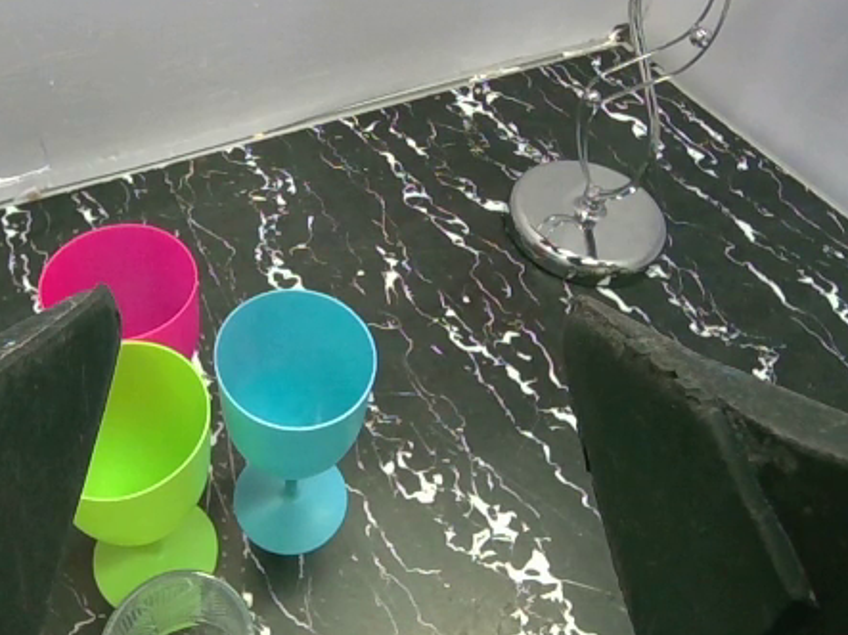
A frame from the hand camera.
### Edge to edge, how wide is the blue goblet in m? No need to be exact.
approx. 0.07 m

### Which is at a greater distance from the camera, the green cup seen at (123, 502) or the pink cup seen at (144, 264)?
the pink cup

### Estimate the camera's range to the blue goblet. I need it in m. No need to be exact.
approx. 0.43 m

